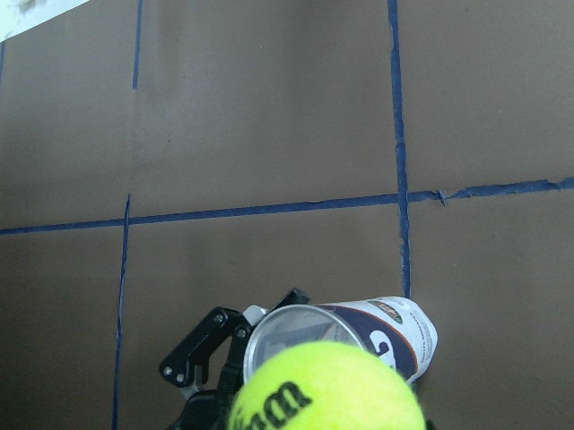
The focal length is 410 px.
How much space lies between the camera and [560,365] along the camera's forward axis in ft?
1.11

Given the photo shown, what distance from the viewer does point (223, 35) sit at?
567 mm

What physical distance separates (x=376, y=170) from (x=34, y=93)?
68.4 centimetres

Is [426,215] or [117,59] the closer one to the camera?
[426,215]

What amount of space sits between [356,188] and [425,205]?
0.07 meters

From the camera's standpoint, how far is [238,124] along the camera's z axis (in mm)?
534

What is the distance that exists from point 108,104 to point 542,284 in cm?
63.7

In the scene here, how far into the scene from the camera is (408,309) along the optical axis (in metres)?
0.34

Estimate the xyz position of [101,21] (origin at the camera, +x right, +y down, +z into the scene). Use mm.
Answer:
(-318, -329, 705)

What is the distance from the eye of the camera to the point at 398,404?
123 millimetres

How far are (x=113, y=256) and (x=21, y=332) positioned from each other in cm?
24.8

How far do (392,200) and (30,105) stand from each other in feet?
2.33

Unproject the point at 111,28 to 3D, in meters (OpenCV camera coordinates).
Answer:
(-0.294, -0.309, 0.689)

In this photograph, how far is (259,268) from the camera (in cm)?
49.0

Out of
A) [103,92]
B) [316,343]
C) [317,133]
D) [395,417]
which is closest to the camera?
[395,417]

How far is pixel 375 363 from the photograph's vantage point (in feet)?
0.44

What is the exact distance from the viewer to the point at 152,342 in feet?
1.81

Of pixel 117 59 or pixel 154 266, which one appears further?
pixel 117 59

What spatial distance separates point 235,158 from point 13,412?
57.1cm

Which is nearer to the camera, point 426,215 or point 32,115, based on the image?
point 426,215

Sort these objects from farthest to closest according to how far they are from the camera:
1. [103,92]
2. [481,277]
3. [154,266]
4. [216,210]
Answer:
[103,92] > [154,266] > [216,210] > [481,277]

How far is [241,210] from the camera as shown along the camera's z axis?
514mm

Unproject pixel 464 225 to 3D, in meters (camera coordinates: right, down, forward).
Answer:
(0.165, 0.011, 0.389)
